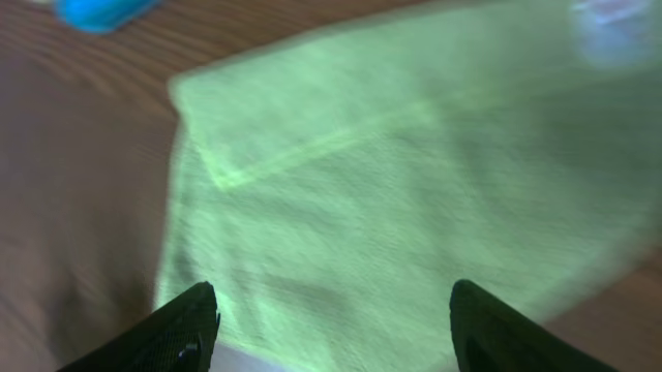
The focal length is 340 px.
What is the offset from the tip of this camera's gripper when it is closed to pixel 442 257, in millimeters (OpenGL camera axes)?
(69, -9, -106)

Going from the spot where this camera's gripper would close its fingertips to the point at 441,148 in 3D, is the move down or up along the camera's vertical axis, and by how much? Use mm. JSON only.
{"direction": "up", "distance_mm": 57}

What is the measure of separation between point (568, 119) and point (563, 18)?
5.5 cm

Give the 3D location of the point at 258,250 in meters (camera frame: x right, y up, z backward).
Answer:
(-0.051, -0.048, -0.246)

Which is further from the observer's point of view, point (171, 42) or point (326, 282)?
point (171, 42)

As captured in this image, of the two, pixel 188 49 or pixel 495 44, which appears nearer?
pixel 495 44

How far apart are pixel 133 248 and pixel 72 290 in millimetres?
93

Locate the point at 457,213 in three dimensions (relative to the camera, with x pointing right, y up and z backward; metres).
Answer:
(0.077, -0.017, -0.198)

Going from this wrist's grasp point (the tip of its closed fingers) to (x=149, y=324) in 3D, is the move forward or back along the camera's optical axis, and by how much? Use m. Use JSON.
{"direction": "back", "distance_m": 0.025}

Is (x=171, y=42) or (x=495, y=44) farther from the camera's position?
(x=171, y=42)

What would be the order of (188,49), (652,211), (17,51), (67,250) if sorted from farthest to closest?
(17,51) > (67,250) > (188,49) > (652,211)

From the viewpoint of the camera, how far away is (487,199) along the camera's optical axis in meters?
0.192

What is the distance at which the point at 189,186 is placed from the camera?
0.269m

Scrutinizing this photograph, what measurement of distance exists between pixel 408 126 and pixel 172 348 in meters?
0.176

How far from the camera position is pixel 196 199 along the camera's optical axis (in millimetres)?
267

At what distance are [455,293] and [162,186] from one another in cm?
25.6

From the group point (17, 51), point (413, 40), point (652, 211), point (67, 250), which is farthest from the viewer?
point (17, 51)

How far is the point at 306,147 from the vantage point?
233 millimetres

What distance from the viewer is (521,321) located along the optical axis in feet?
0.221

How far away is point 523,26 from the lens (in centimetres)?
18.6

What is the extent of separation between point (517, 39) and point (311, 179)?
14.8 centimetres

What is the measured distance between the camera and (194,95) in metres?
0.268

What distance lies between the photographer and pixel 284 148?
0.238 metres

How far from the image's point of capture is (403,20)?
21.0 cm

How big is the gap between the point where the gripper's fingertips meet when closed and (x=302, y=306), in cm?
14.8

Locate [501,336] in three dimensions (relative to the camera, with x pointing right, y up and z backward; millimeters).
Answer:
(36, -31, -68)
